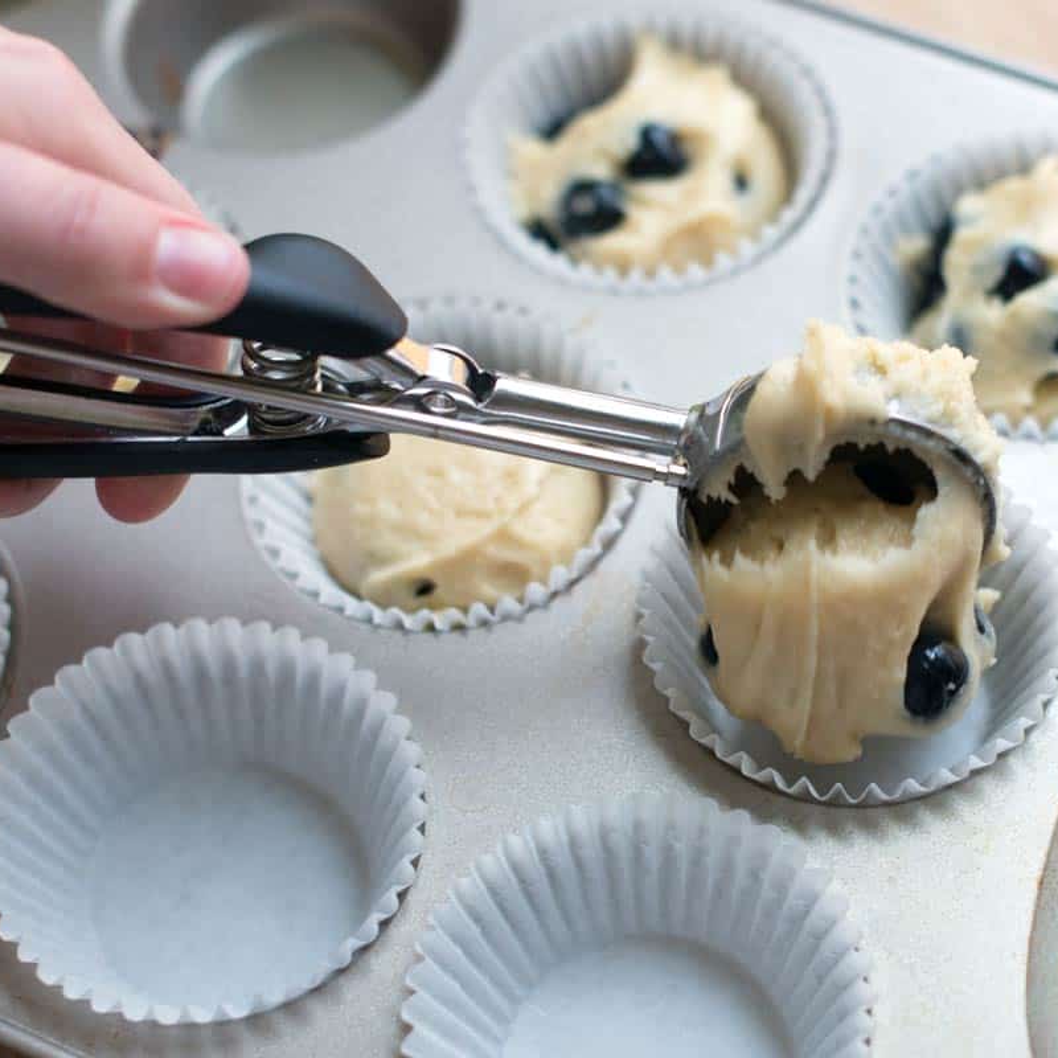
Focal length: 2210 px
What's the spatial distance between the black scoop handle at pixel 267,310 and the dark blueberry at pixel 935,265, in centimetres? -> Estimated: 14.8 centimetres.
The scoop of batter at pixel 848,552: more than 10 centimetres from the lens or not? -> Yes
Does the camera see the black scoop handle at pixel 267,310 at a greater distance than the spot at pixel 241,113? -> No
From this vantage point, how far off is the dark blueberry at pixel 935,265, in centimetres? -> The dark blueberry at pixel 935,265 sits about 38.3 centimetres away.
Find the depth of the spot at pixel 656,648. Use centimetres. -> The spot at pixel 656,648 sits about 33.0 centimetres away.
